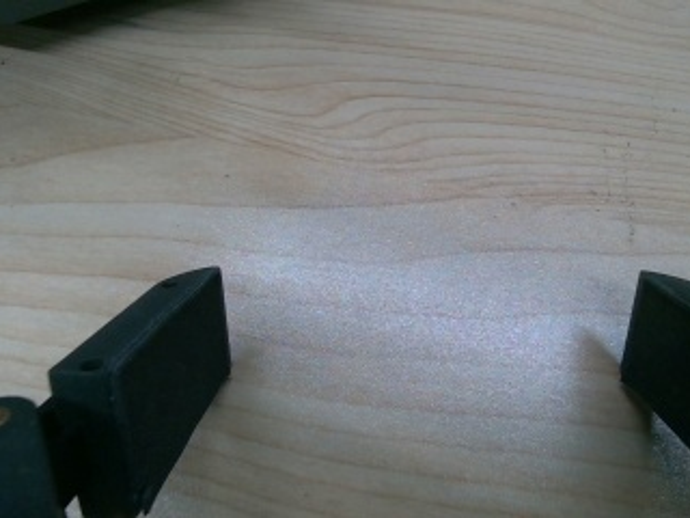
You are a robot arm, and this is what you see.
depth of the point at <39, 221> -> 13 cm.
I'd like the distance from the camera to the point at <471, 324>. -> 11 cm.
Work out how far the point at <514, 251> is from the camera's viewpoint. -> 11 cm.
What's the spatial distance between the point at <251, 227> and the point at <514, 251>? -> 7 cm.
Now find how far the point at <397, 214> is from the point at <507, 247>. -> 3 cm.
